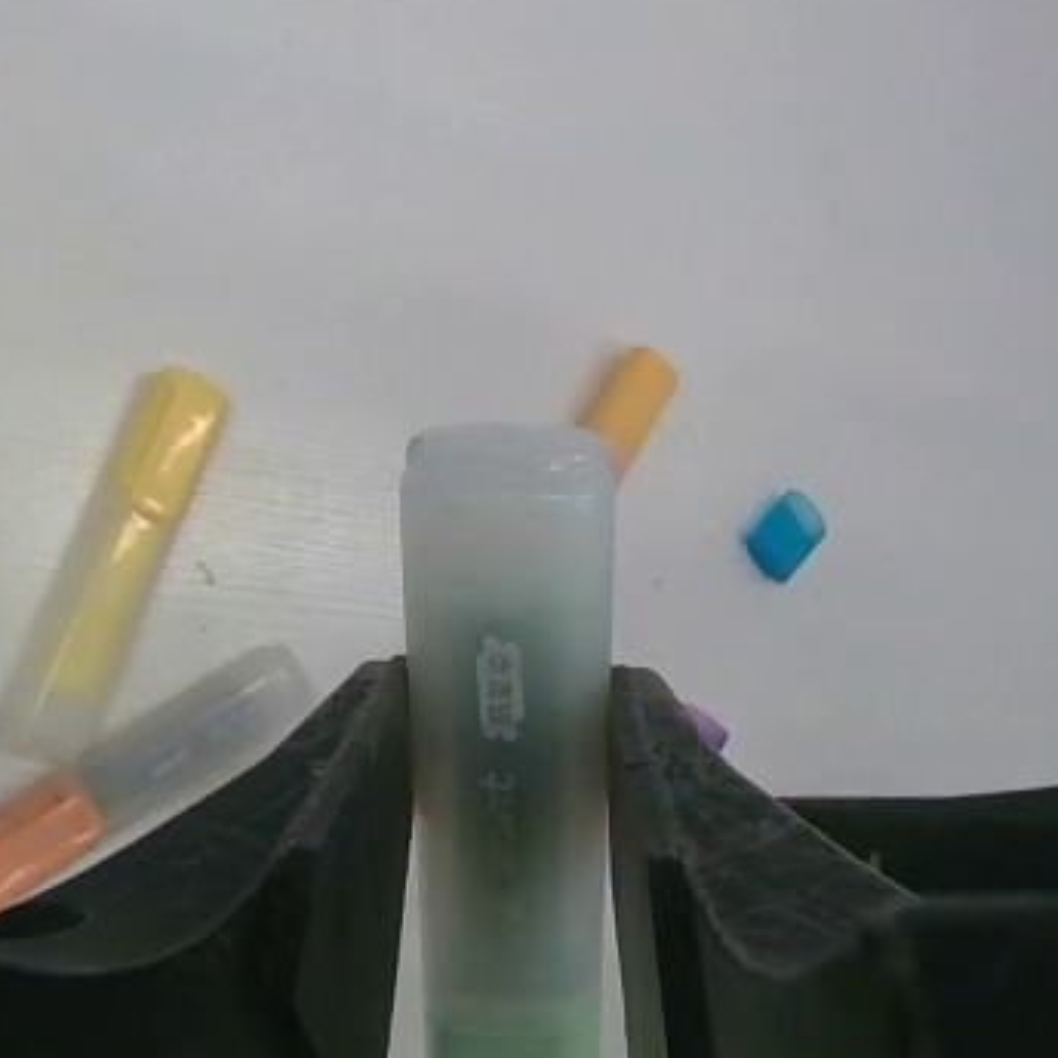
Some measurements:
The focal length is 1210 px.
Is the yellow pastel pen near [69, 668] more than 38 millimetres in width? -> No.
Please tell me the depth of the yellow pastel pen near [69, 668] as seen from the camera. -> Approximately 339 millimetres.
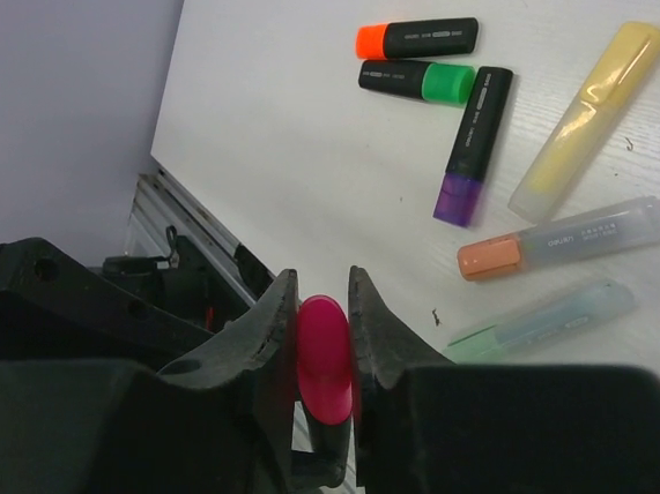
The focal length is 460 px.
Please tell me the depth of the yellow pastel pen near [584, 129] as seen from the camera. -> Approximately 246 millimetres.
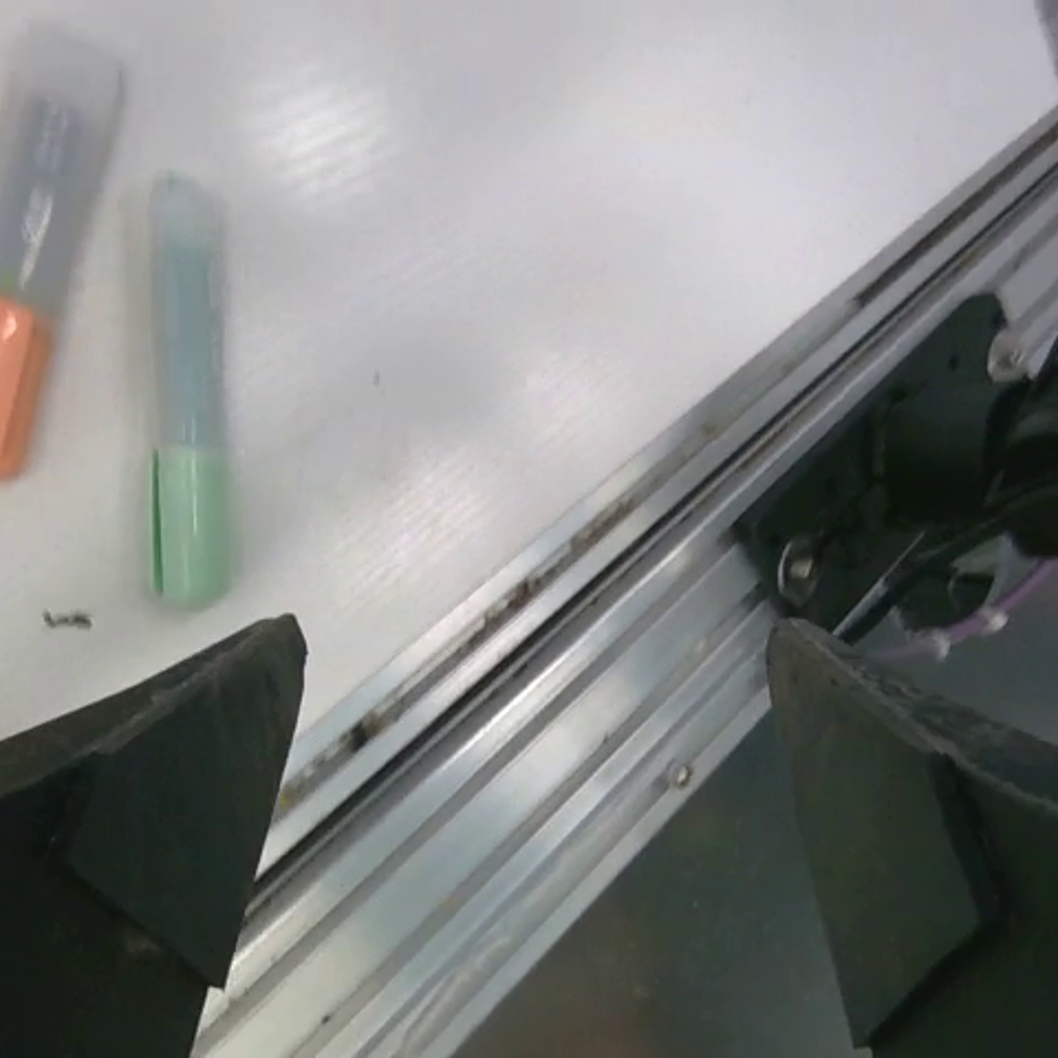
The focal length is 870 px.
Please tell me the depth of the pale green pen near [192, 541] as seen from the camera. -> Approximately 240 millimetres.
